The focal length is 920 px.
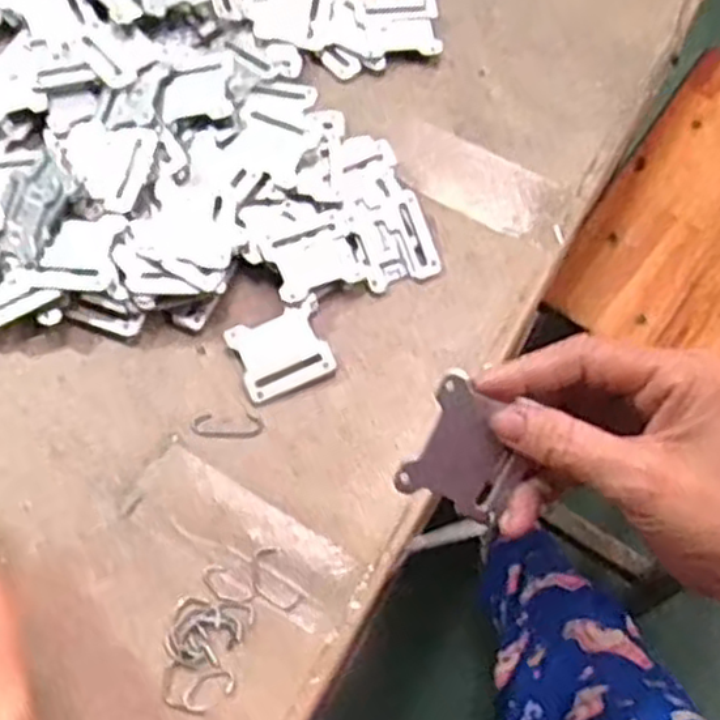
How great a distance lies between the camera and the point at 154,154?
1.691ft

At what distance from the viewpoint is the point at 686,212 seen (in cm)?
73.1

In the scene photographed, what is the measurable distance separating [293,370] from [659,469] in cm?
24.4

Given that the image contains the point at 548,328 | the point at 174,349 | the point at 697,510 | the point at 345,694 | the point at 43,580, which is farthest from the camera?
the point at 345,694

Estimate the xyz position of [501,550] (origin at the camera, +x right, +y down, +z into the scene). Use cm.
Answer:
(16.3, 22.1, 105.3)

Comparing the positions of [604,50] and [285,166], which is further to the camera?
[604,50]

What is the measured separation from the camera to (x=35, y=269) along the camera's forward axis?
0.50m

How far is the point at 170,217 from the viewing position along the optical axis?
50.9cm

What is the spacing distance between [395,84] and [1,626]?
1.261 ft

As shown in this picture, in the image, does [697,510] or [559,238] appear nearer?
[697,510]

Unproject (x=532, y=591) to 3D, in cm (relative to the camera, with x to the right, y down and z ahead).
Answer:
(17.7, 23.7, 93.2)

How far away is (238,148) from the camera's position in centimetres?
52.7

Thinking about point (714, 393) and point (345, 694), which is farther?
point (345, 694)

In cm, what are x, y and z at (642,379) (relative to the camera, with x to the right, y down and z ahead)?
(9.7, 0.7, 31.5)

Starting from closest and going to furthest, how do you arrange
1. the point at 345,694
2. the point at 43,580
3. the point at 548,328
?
the point at 43,580 → the point at 548,328 → the point at 345,694

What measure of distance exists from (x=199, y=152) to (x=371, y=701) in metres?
0.80

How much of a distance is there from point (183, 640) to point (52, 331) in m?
0.18

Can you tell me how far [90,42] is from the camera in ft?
1.82

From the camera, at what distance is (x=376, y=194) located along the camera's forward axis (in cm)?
53.4

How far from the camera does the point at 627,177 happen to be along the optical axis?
29.28 inches

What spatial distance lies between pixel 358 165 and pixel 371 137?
2.3 centimetres

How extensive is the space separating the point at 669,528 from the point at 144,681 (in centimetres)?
27.4

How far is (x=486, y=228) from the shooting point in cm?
54.2
